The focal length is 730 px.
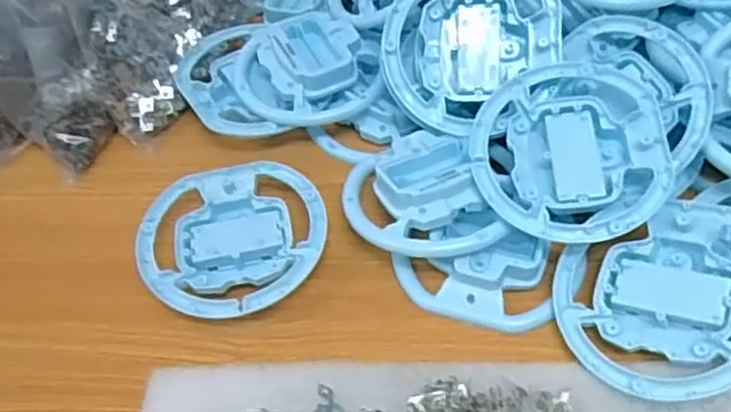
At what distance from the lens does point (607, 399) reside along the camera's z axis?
1.132 ft

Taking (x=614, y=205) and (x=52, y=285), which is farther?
(x=52, y=285)

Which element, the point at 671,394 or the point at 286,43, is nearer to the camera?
the point at 671,394

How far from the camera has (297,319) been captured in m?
0.395

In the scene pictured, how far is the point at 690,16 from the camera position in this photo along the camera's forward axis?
0.447 meters

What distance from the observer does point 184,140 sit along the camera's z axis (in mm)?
489

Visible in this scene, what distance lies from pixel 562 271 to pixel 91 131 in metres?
0.311

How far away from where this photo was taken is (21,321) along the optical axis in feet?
1.370

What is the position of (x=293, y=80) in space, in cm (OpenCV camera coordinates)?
(-4.6, -7.9, 45.9)

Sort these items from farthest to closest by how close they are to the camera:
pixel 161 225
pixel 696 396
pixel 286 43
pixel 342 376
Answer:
pixel 286 43 → pixel 161 225 → pixel 342 376 → pixel 696 396

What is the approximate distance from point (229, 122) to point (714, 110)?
0.934 ft

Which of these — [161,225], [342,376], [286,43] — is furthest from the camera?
[286,43]

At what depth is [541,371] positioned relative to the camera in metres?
0.355

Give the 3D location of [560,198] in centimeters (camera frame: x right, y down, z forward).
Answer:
(10.3, -0.4, 38.5)

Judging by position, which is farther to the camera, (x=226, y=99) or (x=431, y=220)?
(x=226, y=99)

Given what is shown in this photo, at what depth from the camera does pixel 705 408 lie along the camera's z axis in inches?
13.34

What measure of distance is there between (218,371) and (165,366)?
0.097ft

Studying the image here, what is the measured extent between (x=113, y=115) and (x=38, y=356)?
0.163m

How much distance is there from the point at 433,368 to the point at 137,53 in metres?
0.286

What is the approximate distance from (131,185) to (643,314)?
1.043ft

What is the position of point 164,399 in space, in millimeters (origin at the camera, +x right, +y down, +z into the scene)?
(-100, 96, 361)

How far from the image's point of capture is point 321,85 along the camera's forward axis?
462 mm

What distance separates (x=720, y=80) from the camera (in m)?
0.393
